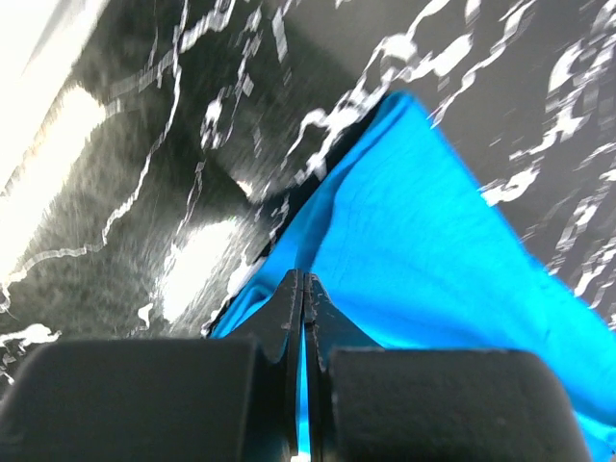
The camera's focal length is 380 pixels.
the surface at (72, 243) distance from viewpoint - 16 cm.
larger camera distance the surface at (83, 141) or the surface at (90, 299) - The surface at (90, 299).
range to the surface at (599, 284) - 34 cm.
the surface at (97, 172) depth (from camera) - 16 cm.
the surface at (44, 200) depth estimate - 15 cm.
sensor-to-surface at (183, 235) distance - 18 cm.
